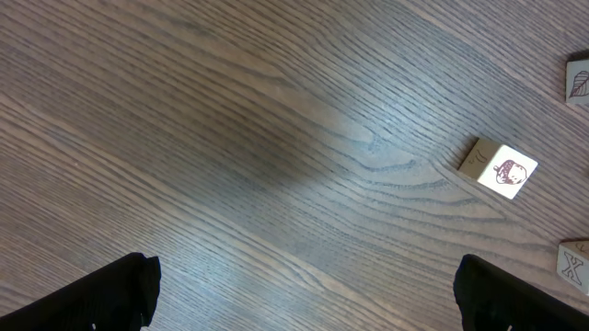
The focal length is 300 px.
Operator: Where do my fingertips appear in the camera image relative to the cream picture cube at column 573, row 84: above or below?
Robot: below
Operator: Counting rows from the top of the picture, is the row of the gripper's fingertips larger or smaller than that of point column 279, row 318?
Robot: smaller
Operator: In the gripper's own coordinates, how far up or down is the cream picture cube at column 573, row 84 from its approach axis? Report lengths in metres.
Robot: 0.031 m up
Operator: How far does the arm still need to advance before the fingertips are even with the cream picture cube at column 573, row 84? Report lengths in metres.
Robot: 0.146 m
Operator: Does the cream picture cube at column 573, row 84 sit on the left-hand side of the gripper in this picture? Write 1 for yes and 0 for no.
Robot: 0
